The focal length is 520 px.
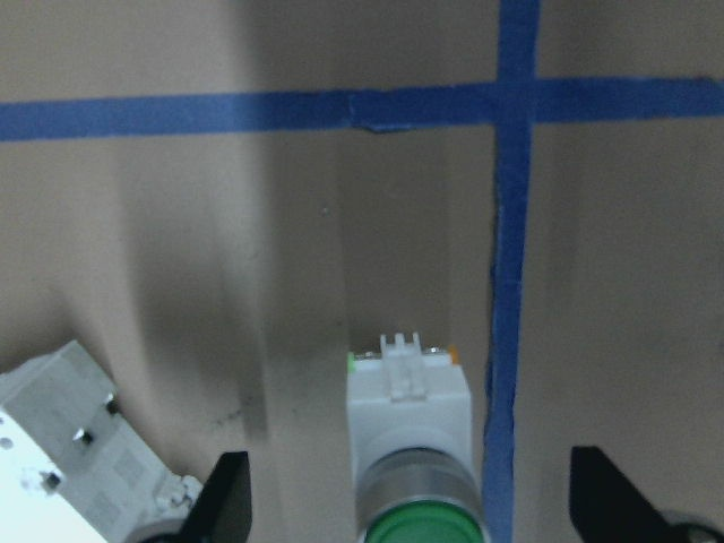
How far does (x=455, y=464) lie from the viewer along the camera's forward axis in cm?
11.3

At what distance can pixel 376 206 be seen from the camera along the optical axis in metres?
0.145

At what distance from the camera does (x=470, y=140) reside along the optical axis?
13.9cm

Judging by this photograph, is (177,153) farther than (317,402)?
No

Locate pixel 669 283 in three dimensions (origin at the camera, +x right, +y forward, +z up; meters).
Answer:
(0.088, 0.153, -0.004)

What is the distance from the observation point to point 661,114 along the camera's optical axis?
0.138m

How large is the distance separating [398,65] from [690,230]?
0.094 meters

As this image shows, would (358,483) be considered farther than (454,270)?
No

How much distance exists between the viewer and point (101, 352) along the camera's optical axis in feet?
0.515

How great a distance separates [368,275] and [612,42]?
8.8 centimetres

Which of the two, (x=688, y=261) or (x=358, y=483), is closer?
(x=358, y=483)

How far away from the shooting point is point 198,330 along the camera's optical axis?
0.510 ft

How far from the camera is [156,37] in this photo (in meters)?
0.131

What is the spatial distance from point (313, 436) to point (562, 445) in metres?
0.081

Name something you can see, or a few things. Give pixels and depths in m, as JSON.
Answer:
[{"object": "button", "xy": [408, 436], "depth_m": 0.117}]

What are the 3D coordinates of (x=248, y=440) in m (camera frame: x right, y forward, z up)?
(-0.038, 0.167, -0.055)

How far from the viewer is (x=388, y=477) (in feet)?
0.350

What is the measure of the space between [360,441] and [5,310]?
4.44 inches
